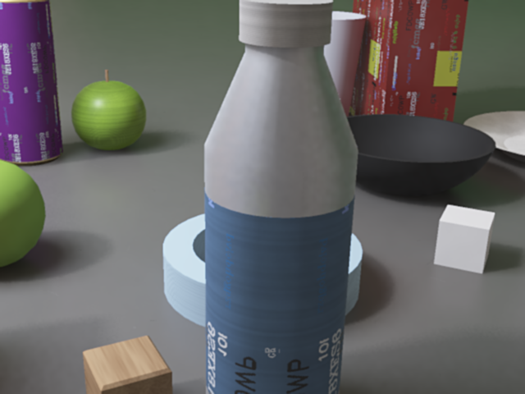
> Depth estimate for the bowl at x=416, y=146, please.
57.2 cm
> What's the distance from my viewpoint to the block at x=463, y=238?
39.0 cm
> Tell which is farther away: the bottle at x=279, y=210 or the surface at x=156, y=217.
The surface at x=156, y=217
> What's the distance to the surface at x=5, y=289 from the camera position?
36.1 cm
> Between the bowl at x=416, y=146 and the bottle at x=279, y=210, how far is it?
38.1 cm
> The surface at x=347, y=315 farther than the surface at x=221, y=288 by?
11.0 cm
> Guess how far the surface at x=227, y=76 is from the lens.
91.7 cm
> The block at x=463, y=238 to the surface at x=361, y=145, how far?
19.5 cm
